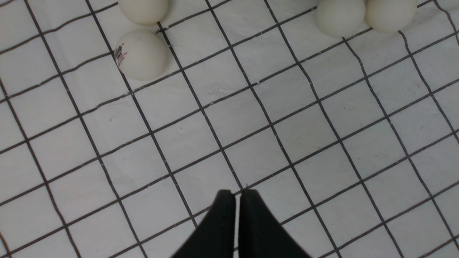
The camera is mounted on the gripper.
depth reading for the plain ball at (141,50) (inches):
9.7
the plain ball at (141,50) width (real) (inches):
1.5
